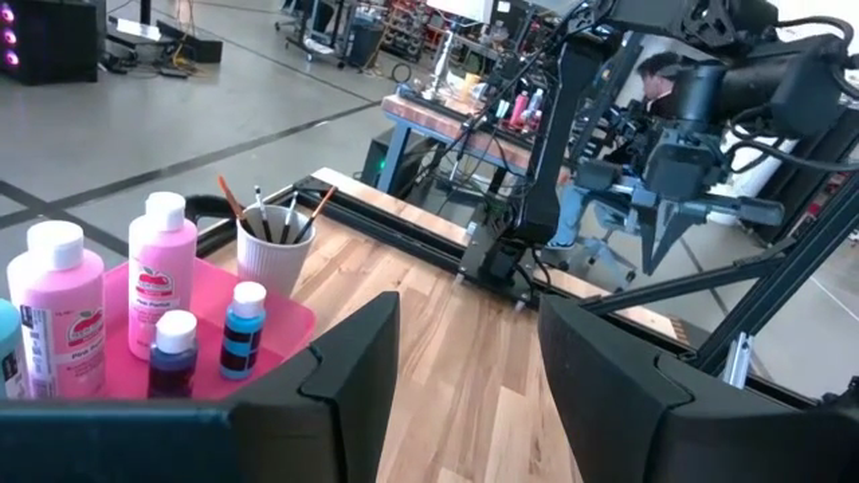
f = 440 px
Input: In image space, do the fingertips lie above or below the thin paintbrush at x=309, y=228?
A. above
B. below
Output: B
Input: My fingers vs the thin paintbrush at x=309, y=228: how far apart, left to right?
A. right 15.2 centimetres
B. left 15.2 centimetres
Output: B
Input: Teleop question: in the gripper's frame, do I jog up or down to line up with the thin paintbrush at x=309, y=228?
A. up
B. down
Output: B
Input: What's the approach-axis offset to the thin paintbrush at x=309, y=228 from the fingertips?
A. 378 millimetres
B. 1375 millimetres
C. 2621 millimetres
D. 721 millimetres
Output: A
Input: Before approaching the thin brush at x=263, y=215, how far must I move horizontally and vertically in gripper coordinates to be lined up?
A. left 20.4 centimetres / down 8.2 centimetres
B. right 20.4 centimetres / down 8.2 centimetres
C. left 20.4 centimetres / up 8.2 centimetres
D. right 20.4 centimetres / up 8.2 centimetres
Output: A
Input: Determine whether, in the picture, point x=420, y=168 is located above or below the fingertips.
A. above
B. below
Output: A
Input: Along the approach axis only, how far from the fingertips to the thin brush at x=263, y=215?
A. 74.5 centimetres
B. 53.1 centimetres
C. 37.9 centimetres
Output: C
